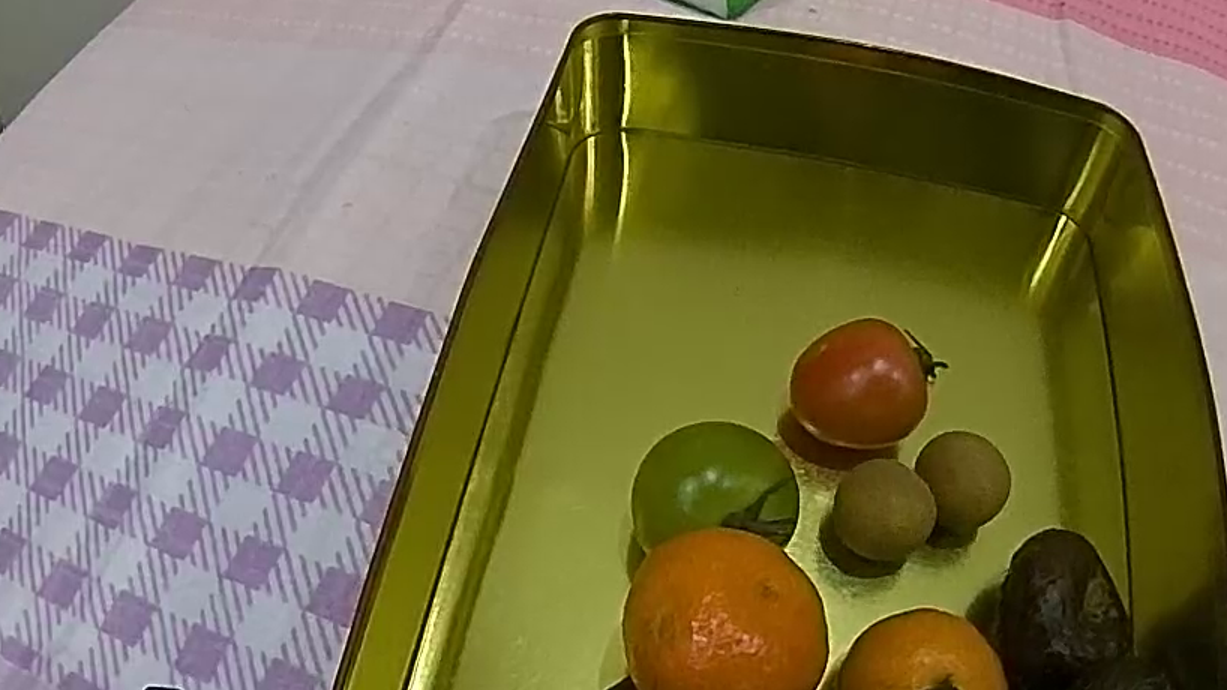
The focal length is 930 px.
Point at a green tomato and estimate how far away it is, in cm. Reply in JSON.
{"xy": [716, 483], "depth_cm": 19.5}
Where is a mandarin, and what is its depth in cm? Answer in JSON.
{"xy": [723, 629], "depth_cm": 16.3}
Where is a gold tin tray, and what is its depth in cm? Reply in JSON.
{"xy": [498, 386], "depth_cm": 23.6}
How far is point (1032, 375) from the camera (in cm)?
24.2
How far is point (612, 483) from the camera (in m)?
0.23
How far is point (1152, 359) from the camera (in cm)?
21.1
